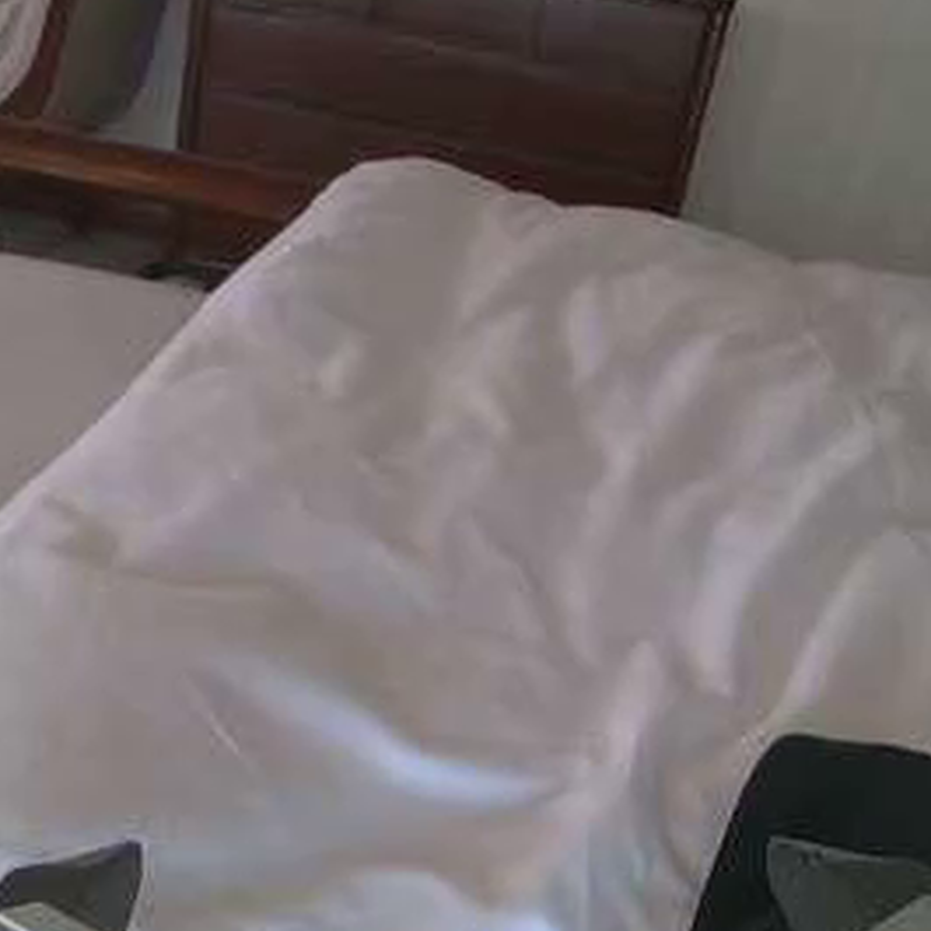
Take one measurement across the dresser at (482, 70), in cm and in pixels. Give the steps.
Real size ≈ 111.9 cm
Edge pixels: (193, 18), (706, 111)
Apparent size = √((706 - 193)² + (111 - 18)²) = 521 px
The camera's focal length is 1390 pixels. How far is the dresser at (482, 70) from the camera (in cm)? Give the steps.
Distance from the camera = focal length × real size / apparent size = 1390 × 111.9 / 521 = 298.5 cm
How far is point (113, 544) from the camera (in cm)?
56.9
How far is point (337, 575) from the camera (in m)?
0.610
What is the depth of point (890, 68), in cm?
329.2
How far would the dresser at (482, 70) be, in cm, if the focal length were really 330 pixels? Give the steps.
Distance from the camera = focal length × real size / apparent size = 330 × 111.9 / 521 = 70.9 cm
